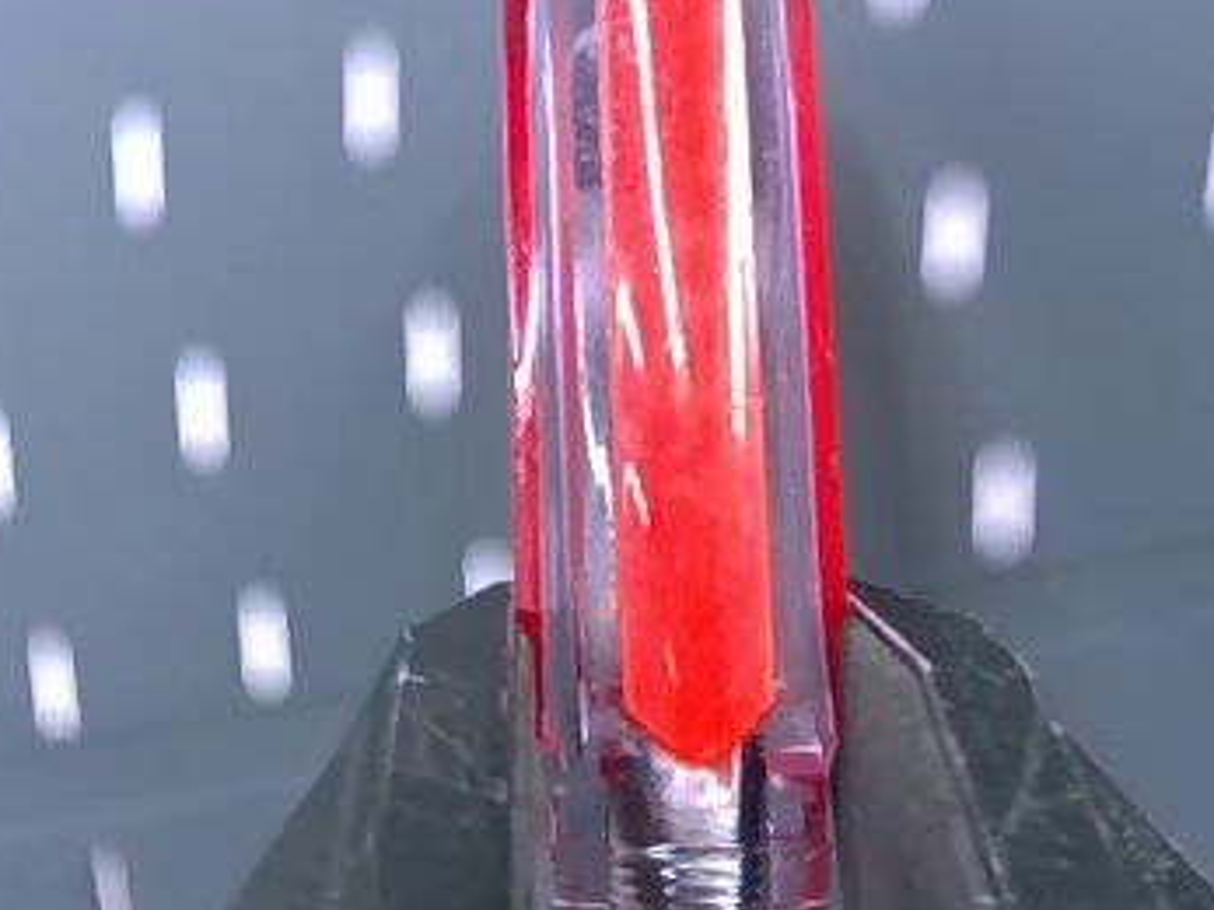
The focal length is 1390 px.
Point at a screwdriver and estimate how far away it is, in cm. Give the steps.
Position in the image: (683, 572)
Edge pixels: (515, 599), (844, 589)
Size in pixels = √((844 - 515)² + (599 - 589)²) = 329 px
Real size ≈ 2.2 cm
Depth = focal length · real size / size in pixels = 1390 · 2.2 / 329 = 9.3 cm
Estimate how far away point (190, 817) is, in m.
0.14
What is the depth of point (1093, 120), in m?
0.12
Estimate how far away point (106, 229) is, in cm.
13.5
